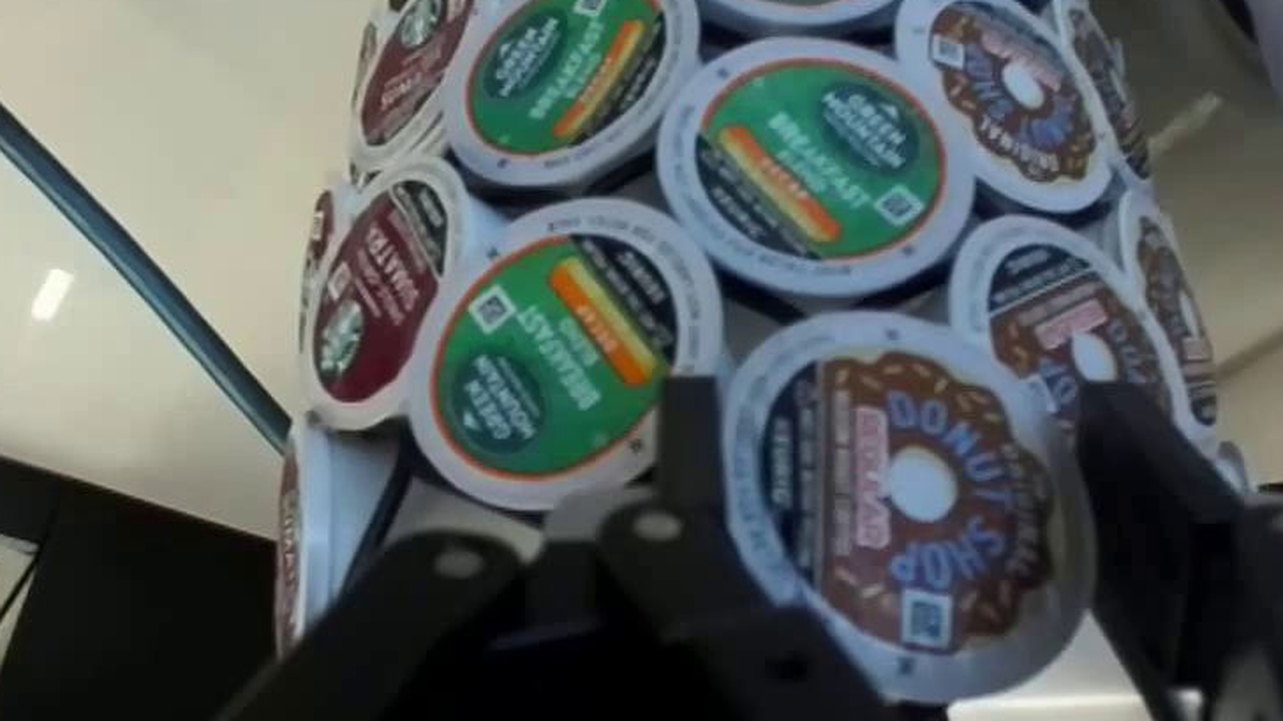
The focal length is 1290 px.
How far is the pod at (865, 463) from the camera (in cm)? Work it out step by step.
True span ≈ 5.7 cm
Opposite edges: (746, 360), (1068, 637)
Span in pixels = √((1068 − 746)² + (637 − 360)²) = 425 px
Depth = focal length × true span ÷ span in pixels = 1290 × 5.7 ÷ 425 = 17.3 cm
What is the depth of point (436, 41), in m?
0.269
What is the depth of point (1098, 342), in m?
0.208
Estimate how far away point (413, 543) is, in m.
0.119
